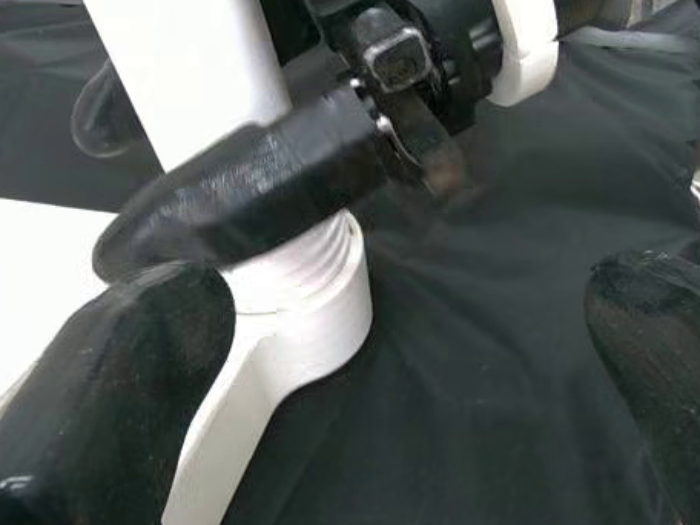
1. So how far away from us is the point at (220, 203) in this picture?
About 10.7 cm.
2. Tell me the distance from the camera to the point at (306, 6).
About 11.6 cm.
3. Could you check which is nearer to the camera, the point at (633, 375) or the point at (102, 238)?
The point at (633, 375).
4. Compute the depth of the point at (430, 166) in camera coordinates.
About 10.6 cm.
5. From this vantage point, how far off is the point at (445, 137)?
About 11.0 cm.
